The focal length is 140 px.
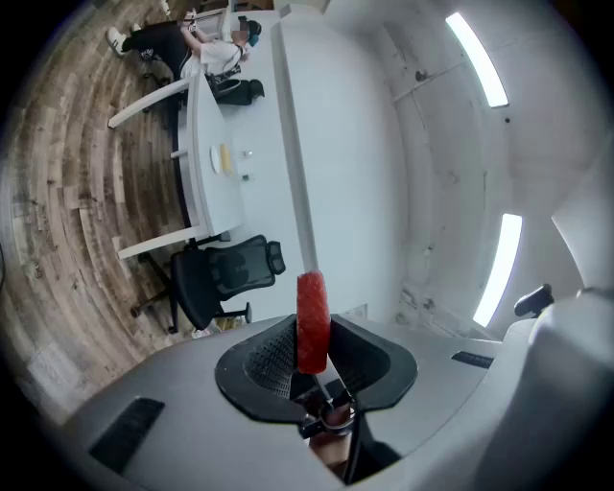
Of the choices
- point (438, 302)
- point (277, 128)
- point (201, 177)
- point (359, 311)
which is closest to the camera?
point (201, 177)

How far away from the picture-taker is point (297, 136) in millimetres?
1371

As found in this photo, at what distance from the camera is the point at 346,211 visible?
1.713 meters

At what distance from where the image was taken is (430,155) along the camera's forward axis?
4.378ft

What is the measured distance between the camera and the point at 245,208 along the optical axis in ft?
4.985

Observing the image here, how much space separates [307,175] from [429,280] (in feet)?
7.286

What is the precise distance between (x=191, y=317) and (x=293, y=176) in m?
1.606

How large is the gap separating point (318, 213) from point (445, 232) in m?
1.607

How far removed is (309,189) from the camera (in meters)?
1.532

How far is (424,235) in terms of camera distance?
1.755m

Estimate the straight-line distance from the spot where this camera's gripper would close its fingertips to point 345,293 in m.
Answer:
2.099

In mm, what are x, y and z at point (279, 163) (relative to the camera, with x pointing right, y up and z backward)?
(-342, 919, -1503)

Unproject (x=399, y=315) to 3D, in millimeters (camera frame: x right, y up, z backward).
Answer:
(1826, -1444, -2518)

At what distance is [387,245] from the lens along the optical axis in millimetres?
2018

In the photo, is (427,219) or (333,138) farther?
(427,219)

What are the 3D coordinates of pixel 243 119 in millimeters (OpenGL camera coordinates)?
(-752, 1414, -1253)

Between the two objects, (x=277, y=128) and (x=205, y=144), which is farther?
(x=277, y=128)

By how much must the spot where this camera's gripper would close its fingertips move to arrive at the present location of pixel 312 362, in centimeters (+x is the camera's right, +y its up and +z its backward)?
(-0.6, -2.9, 2.6)

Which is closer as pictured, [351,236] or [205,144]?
[205,144]

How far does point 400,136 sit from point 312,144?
1.420m

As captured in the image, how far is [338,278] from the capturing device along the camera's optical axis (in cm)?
192.0

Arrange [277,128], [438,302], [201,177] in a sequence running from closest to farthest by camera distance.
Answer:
1. [201,177]
2. [277,128]
3. [438,302]

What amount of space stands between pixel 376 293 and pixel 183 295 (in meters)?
2.459

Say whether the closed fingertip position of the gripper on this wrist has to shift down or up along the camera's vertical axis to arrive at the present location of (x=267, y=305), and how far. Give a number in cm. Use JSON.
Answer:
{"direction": "down", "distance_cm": 79.5}

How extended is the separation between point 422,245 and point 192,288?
261.7 cm

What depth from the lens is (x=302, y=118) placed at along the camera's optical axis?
130.3 centimetres

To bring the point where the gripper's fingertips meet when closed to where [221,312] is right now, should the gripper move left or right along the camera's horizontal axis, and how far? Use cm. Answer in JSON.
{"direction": "left", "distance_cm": 73.2}
